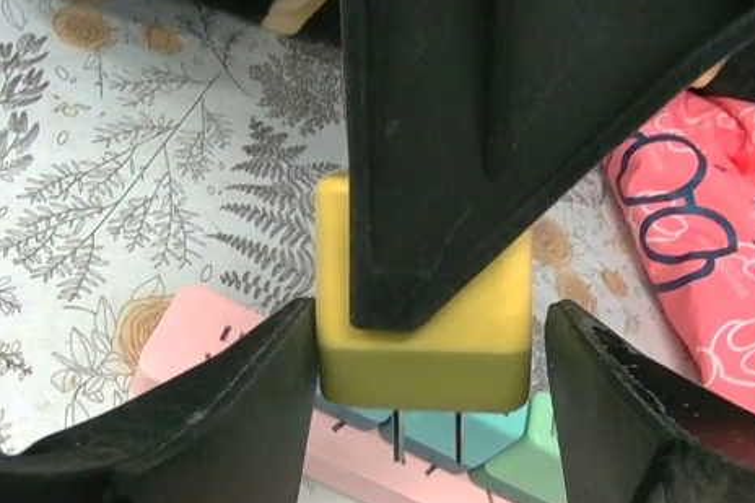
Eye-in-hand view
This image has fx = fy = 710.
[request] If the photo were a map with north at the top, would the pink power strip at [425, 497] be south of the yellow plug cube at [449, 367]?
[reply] yes
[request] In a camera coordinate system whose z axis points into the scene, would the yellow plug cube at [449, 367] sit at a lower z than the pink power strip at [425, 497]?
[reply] yes
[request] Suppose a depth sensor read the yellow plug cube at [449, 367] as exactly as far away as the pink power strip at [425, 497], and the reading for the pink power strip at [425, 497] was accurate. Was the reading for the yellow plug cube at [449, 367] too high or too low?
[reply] too high
